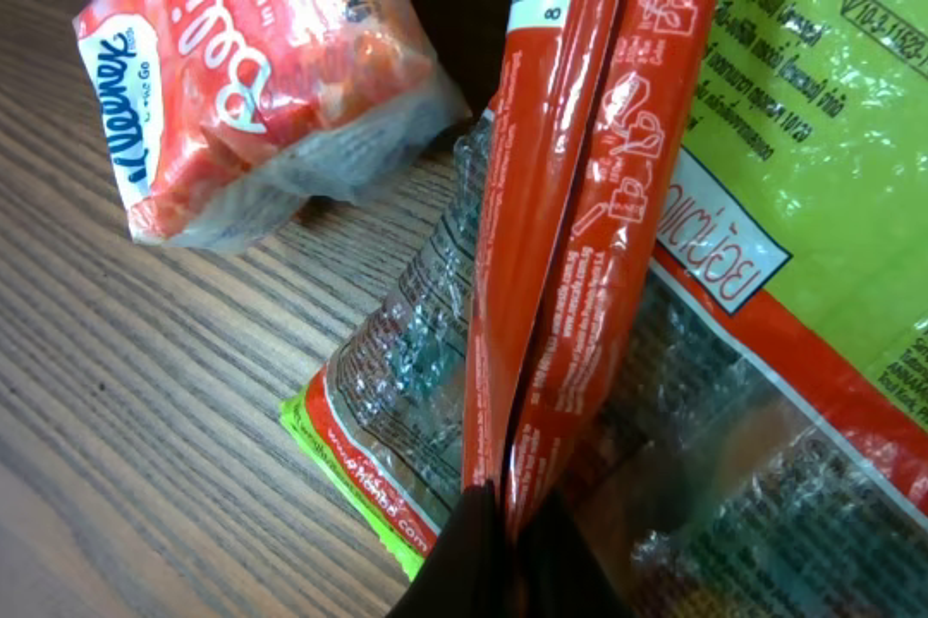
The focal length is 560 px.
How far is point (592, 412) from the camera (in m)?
0.08
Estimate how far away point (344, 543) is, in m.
0.14
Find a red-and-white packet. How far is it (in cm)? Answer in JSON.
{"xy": [275, 96], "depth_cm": 8.5}
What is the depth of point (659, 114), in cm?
7.3
